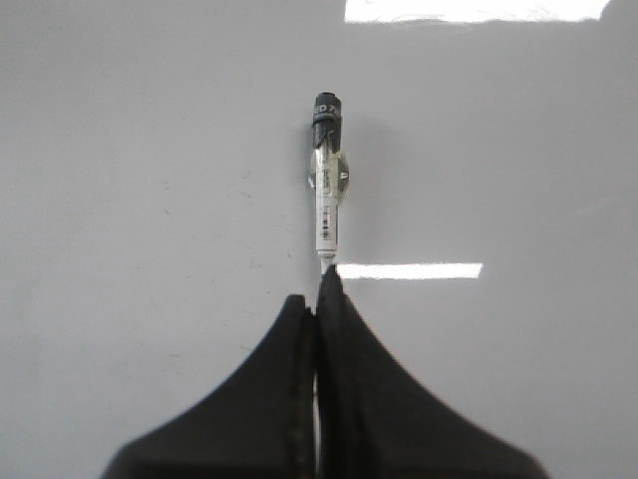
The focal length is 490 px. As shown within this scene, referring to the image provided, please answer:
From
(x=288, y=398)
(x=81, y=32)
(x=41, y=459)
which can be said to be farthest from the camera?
(x=81, y=32)

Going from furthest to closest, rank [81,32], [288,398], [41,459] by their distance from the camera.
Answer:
[81,32] > [41,459] > [288,398]

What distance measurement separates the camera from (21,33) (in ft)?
1.207

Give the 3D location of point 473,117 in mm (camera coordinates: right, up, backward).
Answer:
(116, 77, -375)

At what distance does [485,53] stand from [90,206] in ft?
1.038

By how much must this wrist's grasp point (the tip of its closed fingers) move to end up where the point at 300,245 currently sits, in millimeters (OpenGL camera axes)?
(-13, 14, -235)

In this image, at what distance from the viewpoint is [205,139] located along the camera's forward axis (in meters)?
0.362

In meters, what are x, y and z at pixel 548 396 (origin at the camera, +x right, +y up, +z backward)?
(0.157, -0.122, -0.341)

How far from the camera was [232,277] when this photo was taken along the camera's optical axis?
34.5 cm

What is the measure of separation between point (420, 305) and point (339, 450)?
28.7 cm

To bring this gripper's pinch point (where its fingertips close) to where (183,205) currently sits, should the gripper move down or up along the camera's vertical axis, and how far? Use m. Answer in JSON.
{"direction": "up", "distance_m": 0.043}

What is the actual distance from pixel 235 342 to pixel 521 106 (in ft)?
0.903

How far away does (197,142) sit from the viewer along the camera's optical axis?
361mm

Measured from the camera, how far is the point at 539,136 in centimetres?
37.5

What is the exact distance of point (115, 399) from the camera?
1.064ft

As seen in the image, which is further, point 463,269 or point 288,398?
point 463,269

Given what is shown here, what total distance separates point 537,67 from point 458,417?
382 mm

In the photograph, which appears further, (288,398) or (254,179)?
(254,179)

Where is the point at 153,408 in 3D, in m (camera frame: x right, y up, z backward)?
(-0.109, -0.124, -0.325)

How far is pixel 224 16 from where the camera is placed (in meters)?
0.379

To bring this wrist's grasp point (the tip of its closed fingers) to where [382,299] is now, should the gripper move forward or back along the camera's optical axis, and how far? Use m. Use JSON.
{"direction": "forward", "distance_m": 0.230}

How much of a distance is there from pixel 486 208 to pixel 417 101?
96 mm

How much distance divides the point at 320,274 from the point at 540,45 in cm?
24.9

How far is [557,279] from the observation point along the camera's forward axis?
356 mm

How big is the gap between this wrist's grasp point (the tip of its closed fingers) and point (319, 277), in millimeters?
232

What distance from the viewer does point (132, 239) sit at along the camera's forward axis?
1.134ft

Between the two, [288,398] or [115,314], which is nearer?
[288,398]
